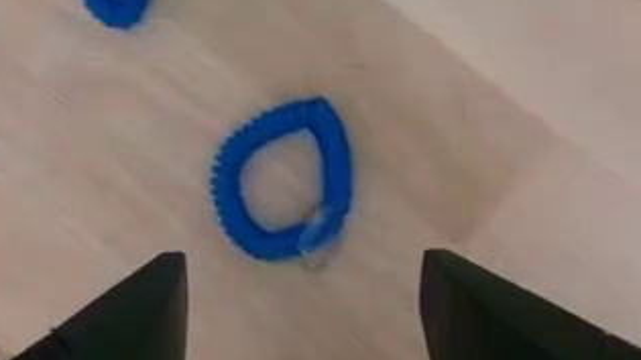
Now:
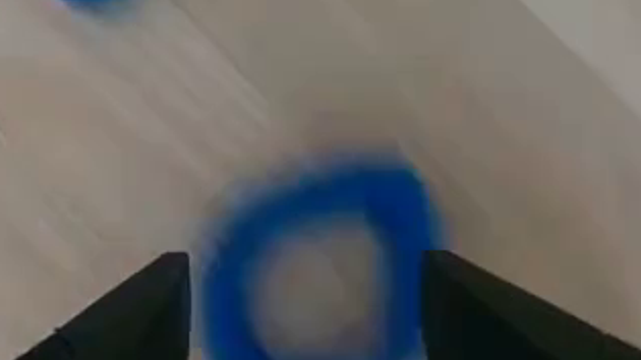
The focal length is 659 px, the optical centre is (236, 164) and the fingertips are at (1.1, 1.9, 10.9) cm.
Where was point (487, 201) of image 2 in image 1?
[377, 117]
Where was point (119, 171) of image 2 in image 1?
[153, 125]
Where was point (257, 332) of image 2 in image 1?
[249, 209]
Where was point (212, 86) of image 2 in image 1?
[204, 67]
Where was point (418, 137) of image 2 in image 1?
[331, 83]
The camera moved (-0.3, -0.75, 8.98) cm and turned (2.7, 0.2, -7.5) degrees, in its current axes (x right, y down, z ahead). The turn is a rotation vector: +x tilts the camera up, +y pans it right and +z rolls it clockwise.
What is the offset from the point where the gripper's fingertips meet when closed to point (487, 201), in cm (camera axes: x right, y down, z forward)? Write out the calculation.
Same point in image 1: (377, 117)
Lens distortion: small
Corrected for the turn = (377, 117) rotated by (-2.7, -0.2, 7.5) degrees = (377, 167)
Disparity in x = 377 - 487 = -110 px
Pixels from centre = 377 - 236 = 141 px
Depth = (focal length * move right - pixels from centre * move ahead) / disparity = (659 * (-0.3) - 141 * 8.98) / (-110) = (-197.7 - 1266.18) / (-110) = -1463.88 / (-110) = 13.3 cm
Right of the camera = (x - centre x) * depth / focal length = (487 - 236) * 13.3 / 659 = 5.1 cm
Down from the camera = (y - centre y) * depth / focal length = (201 - 164) * 13.3 / 659 = 0.7 cm
From the fingertips = (right, down, depth) - fingertips = (5.1, 0.7, 13.3) - (1.1, 1.9, 10.9) = (4.0, -1.2, 2.4) cm
Would the fingertips close on that exact spot? no
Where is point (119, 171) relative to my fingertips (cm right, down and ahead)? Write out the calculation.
Same point in image 1: (153, 125)
Lens distortion: small
Corrected for the turn = (153, 125) rotated by (-2.7, -0.2, 7.5) degrees = (155, 145)
Disparity in x = 155 - 119 = 36 px
Pixels from centre = 155 - 236 = -81 px
Depth = (focal length * move right - pixels from centre * move ahead) / disparity = (659 * (-0.3) - (-81) * 8.98) / 36 = (-197.7 - (-727.38)) / 36 = 529.68 / 36 = 14.7 cm
Right of the camera = (x - centre x) * depth / focal length = (119 - 236) * 14.7 / 659 = -2.6 cm
Down from the camera = (y - centre y) * depth / focal length = (171 - 164) * 14.7 / 659 = 0.2 cm
From the fingertips = (right, down, depth) - fingertips = (-2.6, 0.2, 14.7) - (1.1, 1.9, 10.9) = (-3.7, -1.7, 3.8) cm
Would the fingertips close on that exact spot? no
